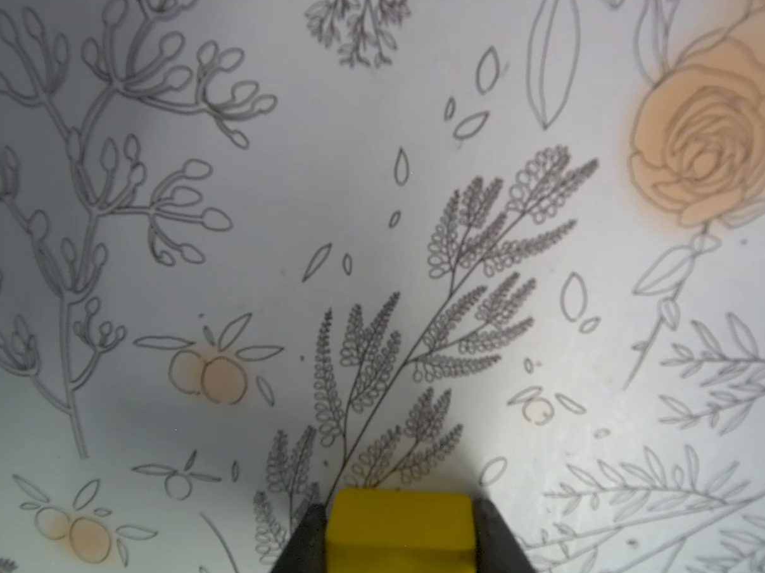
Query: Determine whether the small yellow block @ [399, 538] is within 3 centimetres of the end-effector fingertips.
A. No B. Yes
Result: B.
